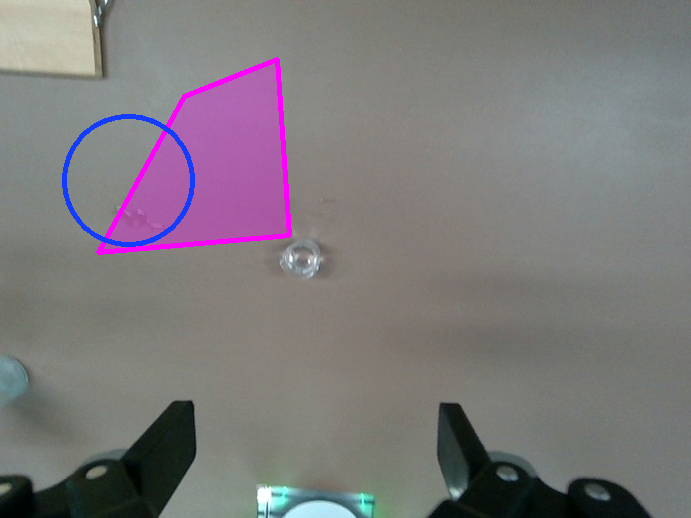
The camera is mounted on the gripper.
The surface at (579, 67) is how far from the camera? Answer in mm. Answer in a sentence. From the look of it, the surface at (579, 67) is 541 millimeters from the camera.
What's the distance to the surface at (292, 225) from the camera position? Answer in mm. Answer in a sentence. The estimated depth of the surface at (292, 225) from the camera is 594 millimeters.
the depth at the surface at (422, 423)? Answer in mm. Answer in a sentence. The surface at (422, 423) appears at a camera distance of 667 millimeters.
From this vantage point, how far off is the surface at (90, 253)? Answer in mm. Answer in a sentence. Relative to the camera, the surface at (90, 253) sits at a depth of 606 millimeters.
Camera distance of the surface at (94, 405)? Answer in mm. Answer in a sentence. The depth of the surface at (94, 405) is 665 millimeters.
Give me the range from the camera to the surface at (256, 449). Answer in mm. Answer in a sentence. Measured from the camera, the surface at (256, 449) is 681 millimeters away.
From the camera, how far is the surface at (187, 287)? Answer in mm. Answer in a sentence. Along the camera's viewing axis, the surface at (187, 287) is 617 millimeters out.
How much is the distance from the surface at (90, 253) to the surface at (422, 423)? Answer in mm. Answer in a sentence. Going straight from the surface at (90, 253) to the surface at (422, 423) covers 568 millimeters.
